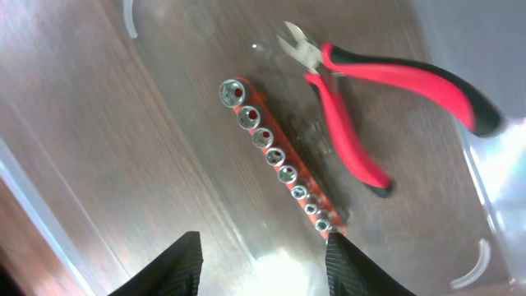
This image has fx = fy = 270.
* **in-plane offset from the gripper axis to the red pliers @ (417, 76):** 8.7 cm right, 4.5 cm up
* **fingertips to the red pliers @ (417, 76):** 12.6 cm
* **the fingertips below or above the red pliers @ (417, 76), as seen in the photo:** below
